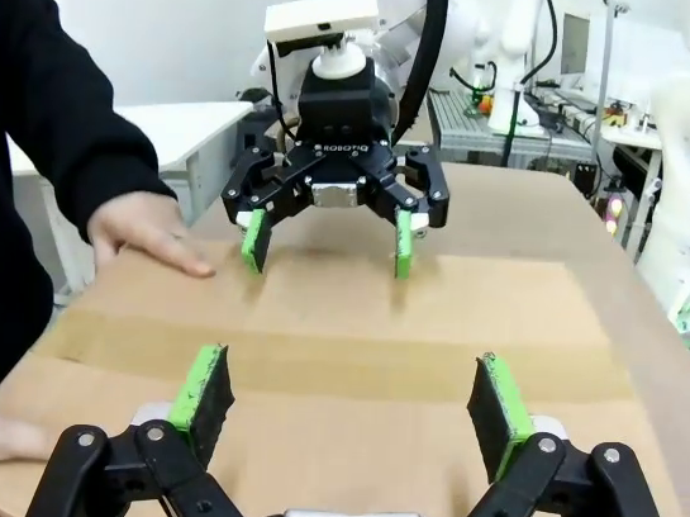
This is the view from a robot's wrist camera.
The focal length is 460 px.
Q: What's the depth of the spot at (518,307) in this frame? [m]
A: 0.27 m
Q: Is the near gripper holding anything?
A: No, its jaws are open with nothing gripped between them.
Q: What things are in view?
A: Two robot grippers, a taped box, a person's arm and hands, tables, robot arms, cables
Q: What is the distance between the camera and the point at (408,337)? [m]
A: 0.25 m
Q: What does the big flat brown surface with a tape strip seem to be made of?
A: Cardboard
